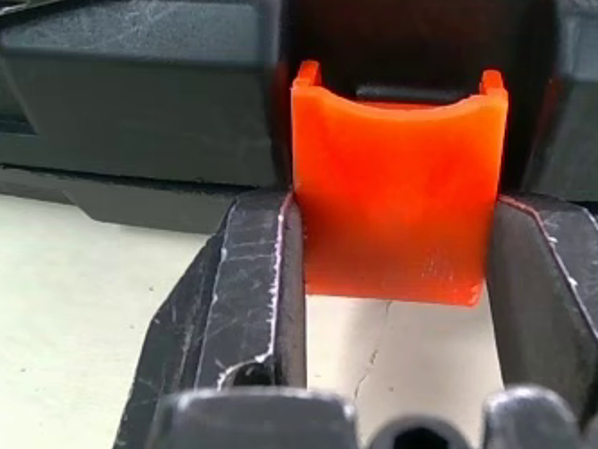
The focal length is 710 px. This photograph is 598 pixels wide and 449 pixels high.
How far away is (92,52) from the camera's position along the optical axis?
93 mm

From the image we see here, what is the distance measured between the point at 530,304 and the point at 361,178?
26mm

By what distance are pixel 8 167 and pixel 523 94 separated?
0.281 feet

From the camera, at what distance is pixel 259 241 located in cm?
8.2

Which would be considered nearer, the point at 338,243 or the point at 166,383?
the point at 166,383

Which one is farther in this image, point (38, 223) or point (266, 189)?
point (38, 223)

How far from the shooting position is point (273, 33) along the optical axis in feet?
0.294

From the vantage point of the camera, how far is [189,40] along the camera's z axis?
0.298 feet

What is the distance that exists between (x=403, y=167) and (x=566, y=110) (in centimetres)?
2.2

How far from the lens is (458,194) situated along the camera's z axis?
91 millimetres

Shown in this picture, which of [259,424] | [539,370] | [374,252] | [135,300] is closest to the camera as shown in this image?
[259,424]

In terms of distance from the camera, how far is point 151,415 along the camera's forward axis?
2.47 inches

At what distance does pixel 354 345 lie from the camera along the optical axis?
137 millimetres

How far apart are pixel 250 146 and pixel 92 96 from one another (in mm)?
23

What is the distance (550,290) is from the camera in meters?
0.075

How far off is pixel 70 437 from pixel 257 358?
0.084m

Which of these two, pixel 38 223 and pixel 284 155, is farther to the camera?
pixel 38 223

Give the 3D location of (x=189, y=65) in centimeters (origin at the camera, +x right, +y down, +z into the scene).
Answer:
(-1.4, -2.1, 9.1)

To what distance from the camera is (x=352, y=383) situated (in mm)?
134

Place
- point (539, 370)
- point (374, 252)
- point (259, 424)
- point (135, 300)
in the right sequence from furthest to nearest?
point (135, 300) > point (374, 252) > point (539, 370) > point (259, 424)

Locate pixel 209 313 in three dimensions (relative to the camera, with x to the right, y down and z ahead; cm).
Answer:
(-0.9, 0.8, 7.0)

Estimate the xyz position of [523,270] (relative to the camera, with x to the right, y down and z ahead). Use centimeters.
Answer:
(2.7, 0.5, 8.5)
